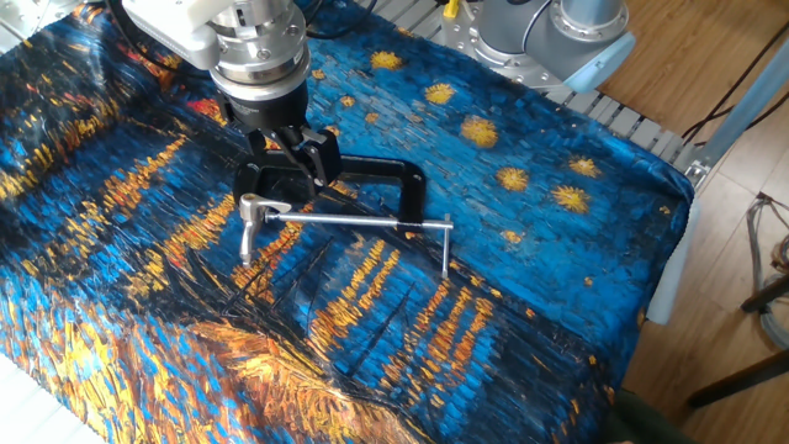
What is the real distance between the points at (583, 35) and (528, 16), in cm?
11.3
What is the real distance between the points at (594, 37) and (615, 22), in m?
0.033
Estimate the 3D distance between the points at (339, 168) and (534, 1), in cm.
50.9
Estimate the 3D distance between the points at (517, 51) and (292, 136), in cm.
57.3
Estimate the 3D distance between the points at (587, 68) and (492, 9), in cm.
19.3
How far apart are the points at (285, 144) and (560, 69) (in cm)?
52.2
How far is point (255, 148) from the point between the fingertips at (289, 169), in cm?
4.5
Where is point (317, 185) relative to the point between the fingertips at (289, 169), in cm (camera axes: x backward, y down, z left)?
3.8, 2.1, -3.7
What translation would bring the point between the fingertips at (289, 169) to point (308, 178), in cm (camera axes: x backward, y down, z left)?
4.9, 1.4, -3.0
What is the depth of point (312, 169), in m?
0.581
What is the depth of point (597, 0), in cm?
76.8
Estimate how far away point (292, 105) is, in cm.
51.7
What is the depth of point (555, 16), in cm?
84.4
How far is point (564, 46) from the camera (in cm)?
85.4
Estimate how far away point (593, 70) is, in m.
0.852
